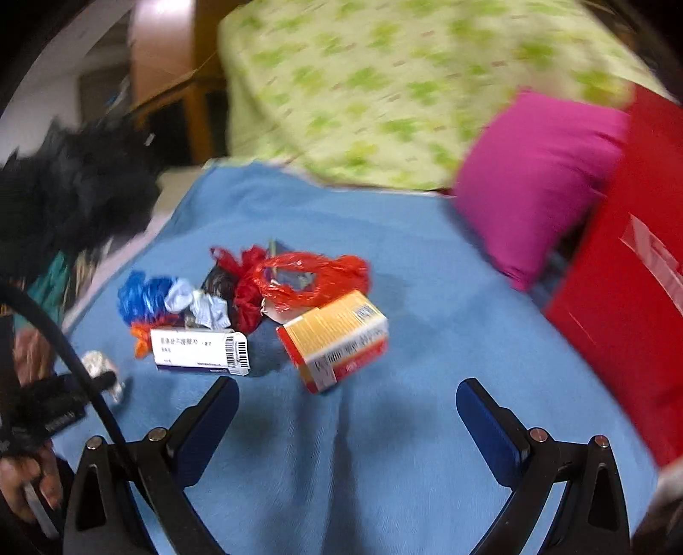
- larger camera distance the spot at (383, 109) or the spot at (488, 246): The spot at (383, 109).
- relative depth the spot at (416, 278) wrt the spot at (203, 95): -301 mm.
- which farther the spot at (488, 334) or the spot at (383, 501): The spot at (488, 334).
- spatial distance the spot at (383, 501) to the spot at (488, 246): 383 mm.
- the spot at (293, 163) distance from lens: 634 mm.
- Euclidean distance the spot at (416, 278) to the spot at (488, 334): 118 mm.
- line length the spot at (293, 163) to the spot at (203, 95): 534 mm.
